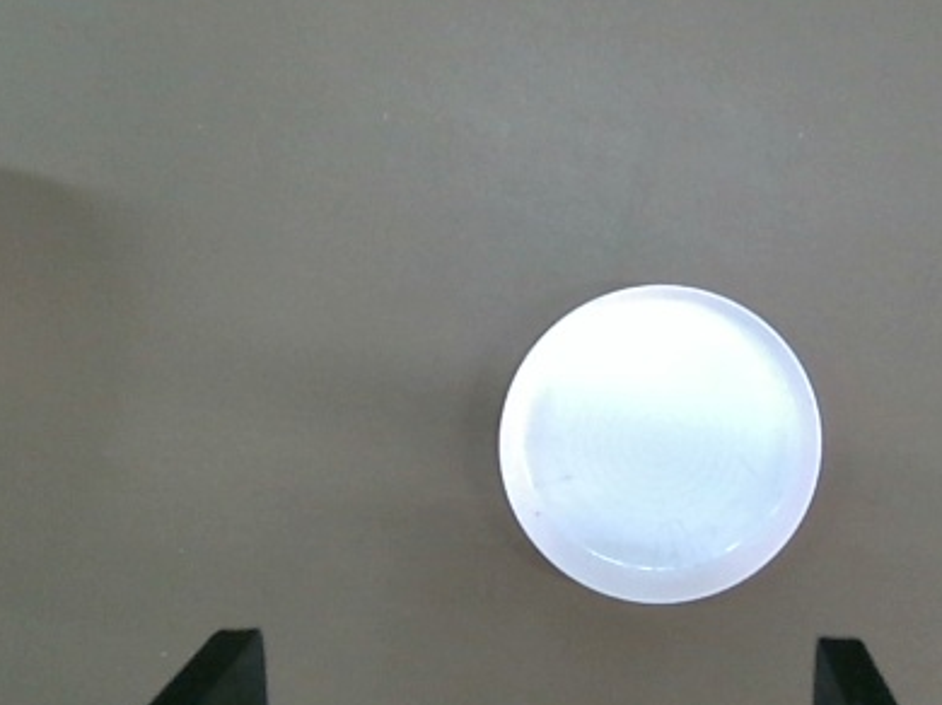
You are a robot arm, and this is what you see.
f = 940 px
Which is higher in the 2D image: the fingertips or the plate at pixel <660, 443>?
the plate at pixel <660, 443>

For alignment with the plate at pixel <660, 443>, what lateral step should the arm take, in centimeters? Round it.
4 cm to the right

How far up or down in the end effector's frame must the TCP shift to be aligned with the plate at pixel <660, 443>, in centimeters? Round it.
6 cm down

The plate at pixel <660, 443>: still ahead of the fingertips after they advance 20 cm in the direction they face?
yes

